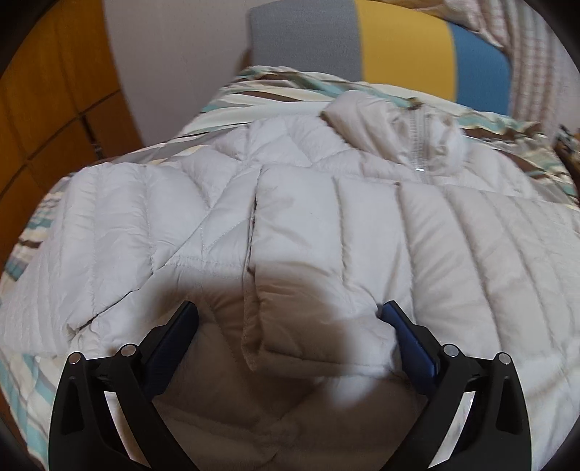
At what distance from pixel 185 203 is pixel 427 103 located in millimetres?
808

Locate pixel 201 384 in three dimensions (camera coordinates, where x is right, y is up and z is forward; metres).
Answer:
(-0.040, -0.064, 0.080)

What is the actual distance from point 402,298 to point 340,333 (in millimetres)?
42

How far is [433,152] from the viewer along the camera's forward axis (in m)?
0.153

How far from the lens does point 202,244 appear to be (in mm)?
118

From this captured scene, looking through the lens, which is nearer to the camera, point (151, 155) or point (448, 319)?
point (448, 319)

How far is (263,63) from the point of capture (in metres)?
0.576

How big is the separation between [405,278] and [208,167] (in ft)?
0.519

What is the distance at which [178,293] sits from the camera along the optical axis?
105mm

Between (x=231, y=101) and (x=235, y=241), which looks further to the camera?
(x=231, y=101)

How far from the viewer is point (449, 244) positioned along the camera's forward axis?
0.365ft

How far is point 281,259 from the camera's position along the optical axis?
10.1 centimetres

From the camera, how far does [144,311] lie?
96 mm

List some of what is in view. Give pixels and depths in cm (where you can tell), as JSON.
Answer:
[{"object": "folded sleeve cuff", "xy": [311, 326], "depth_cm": 8.1}, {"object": "puffy quilted white jacket", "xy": [326, 225]}]

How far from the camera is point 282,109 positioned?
1.111 ft

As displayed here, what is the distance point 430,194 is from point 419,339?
11.5cm

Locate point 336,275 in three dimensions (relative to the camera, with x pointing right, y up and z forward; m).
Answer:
(0.021, -0.015, 0.100)

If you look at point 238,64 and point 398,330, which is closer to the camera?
point 398,330
